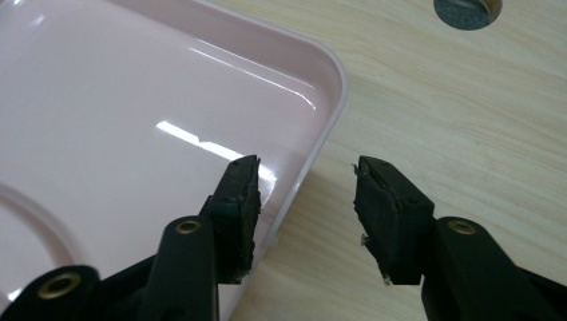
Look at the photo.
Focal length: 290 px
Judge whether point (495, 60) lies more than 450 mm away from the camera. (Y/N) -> N.
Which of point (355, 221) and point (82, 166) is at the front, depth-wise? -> Point (355, 221).
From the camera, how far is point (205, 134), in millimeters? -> 229 mm.
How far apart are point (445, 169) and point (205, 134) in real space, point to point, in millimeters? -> 179 mm.
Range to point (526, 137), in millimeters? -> 200 mm.
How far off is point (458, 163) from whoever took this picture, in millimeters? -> 202 mm.
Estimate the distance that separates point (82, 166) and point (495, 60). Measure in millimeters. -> 333 mm.
